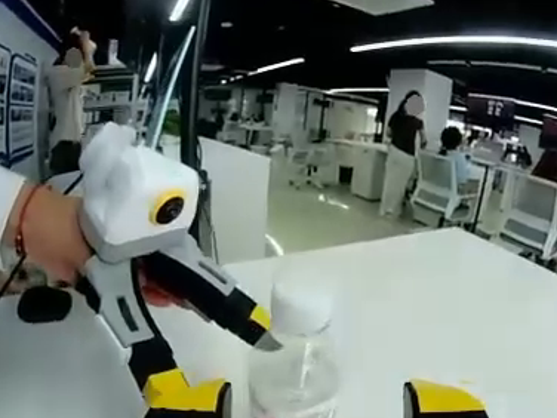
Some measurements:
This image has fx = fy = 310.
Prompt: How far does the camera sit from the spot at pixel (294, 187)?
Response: Roughly 4.596m from the viewpoint.

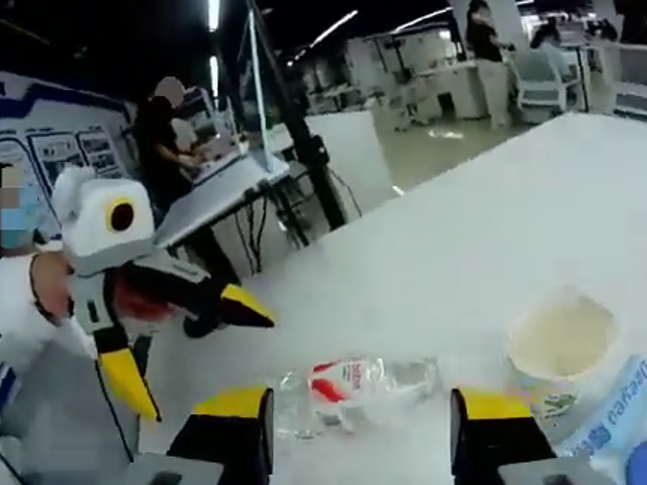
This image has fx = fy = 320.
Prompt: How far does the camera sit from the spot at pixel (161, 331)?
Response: Roughly 0.509m from the viewpoint.

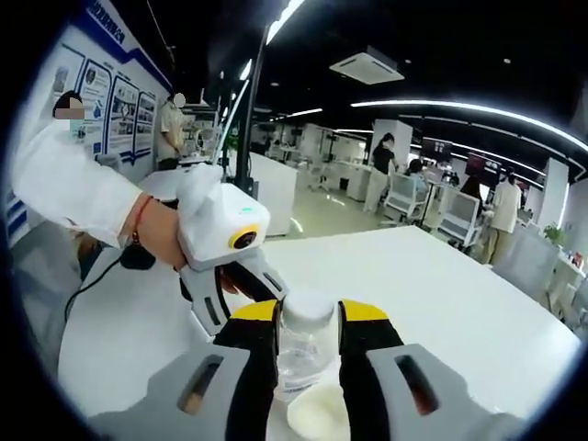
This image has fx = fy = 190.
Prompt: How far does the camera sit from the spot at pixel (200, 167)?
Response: Roughly 0.130m from the viewpoint.

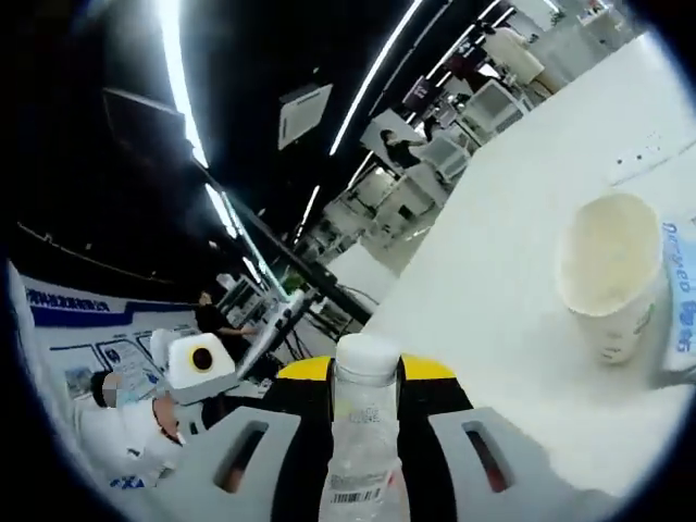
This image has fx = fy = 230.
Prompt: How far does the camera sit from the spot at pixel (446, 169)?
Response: Roughly 2.546m from the viewpoint.

